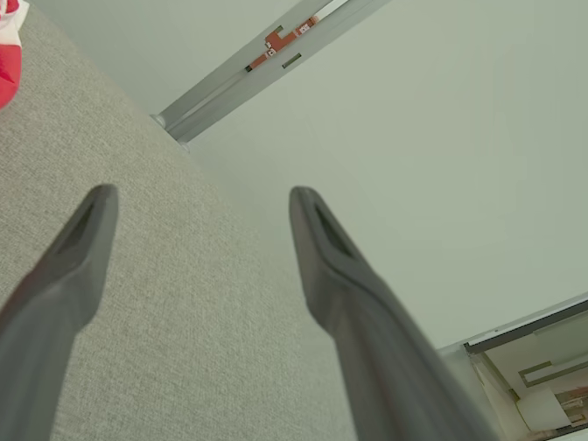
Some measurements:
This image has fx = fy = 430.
<question>how far away is the surface at (515, 116) from the camera in this shot
(in m) No need to be exact.</question>
<answer>0.85 metres</answer>
<question>From the camera, how far is the surface at (175, 68) in m? No need to be exact.</question>
<answer>0.69 metres</answer>
<question>How far off is the surface at (515, 116) from the surface at (241, 39) in m? No need to be exact.</question>
<answer>0.51 metres</answer>
